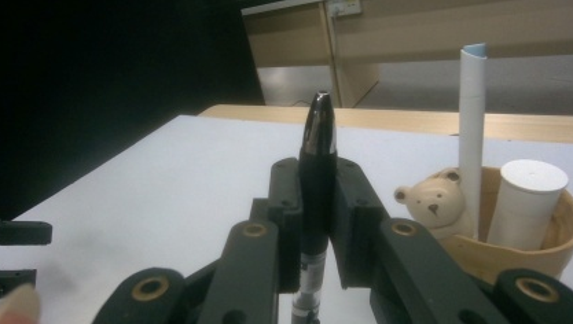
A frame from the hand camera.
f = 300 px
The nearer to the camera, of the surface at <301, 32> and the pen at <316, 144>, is the pen at <316, 144>.
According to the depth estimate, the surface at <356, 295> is 22 centimetres from the camera.
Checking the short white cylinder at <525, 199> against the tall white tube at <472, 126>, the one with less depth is the short white cylinder.
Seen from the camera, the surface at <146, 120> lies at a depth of 115 centimetres.
